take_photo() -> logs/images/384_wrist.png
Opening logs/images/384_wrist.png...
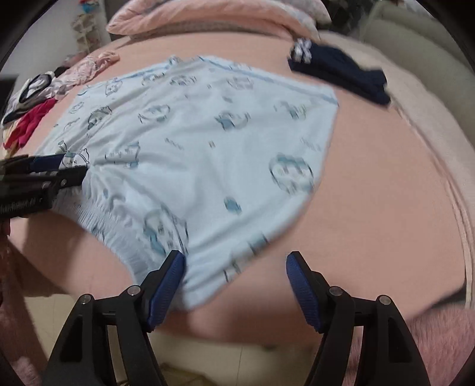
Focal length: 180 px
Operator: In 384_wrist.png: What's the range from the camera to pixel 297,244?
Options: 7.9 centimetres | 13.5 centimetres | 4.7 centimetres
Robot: 13.5 centimetres
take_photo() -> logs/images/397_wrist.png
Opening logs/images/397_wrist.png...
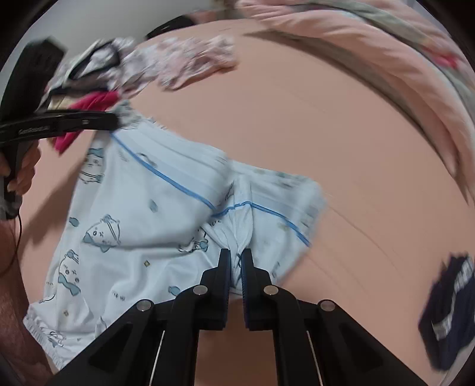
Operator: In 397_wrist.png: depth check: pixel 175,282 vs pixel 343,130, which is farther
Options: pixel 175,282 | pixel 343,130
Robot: pixel 343,130
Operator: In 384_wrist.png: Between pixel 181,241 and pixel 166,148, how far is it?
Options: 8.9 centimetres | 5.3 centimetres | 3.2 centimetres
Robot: 8.9 centimetres
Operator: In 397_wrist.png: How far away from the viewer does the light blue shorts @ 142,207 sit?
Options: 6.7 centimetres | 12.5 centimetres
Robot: 12.5 centimetres
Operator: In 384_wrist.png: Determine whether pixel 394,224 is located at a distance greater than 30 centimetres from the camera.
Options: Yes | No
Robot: No
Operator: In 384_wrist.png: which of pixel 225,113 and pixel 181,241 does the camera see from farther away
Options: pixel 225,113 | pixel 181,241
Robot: pixel 225,113
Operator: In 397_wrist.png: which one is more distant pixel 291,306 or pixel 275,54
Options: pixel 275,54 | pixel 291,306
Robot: pixel 275,54
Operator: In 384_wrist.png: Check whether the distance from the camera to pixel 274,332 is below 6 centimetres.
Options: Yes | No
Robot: No
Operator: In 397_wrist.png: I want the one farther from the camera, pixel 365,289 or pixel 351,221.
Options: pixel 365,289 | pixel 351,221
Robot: pixel 351,221
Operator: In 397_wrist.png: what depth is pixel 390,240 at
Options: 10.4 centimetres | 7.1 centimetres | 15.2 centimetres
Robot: 15.2 centimetres
